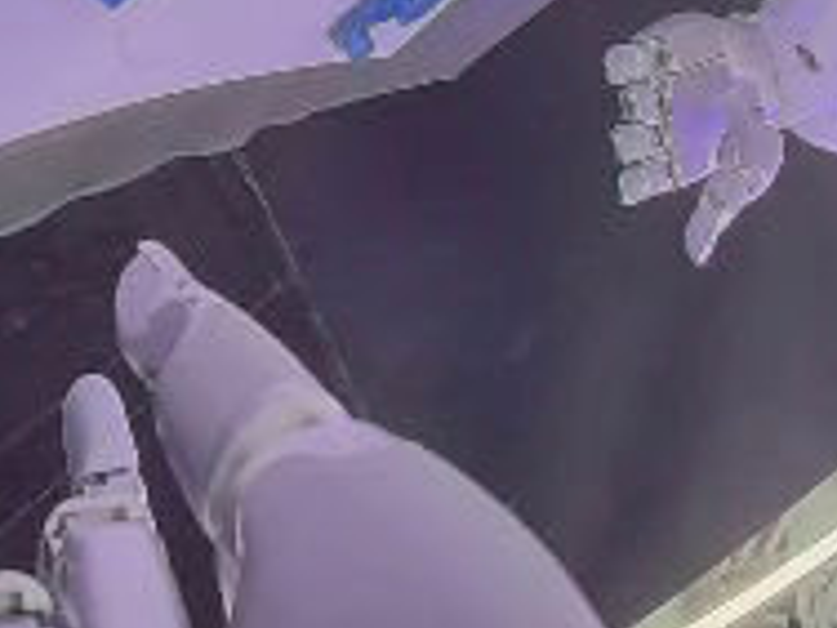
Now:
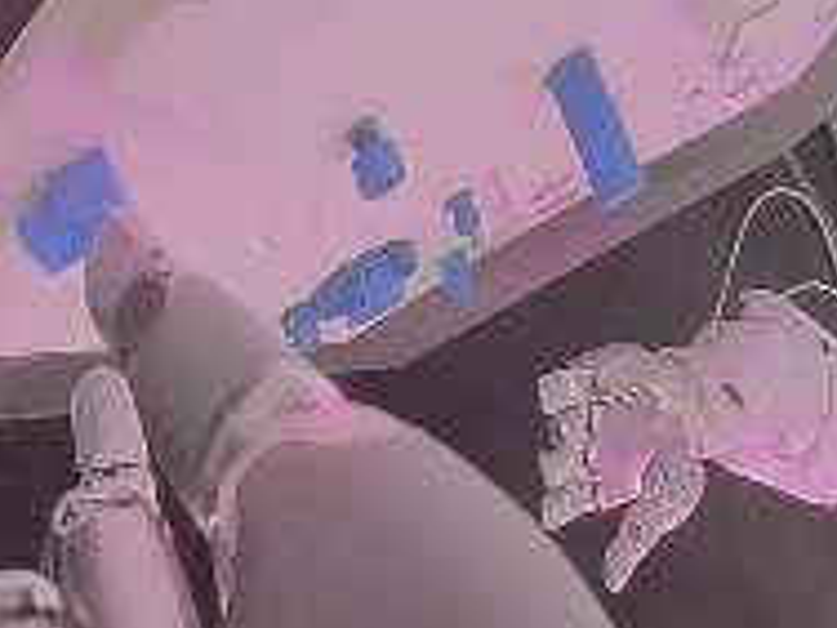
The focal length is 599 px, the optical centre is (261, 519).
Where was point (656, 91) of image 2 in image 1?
out of view
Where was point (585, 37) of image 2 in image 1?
out of view
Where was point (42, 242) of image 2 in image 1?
out of view
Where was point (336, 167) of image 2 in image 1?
out of view
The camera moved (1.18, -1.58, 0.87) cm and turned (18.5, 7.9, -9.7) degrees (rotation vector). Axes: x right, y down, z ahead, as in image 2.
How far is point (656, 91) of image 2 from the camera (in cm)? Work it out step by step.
Match in image 1: out of view, so can't triangulate
Depth by eye ≈ 21.6 cm
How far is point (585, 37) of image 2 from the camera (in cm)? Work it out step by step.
Match in image 1: out of view, so can't triangulate
Depth by eye ≈ 14.2 cm
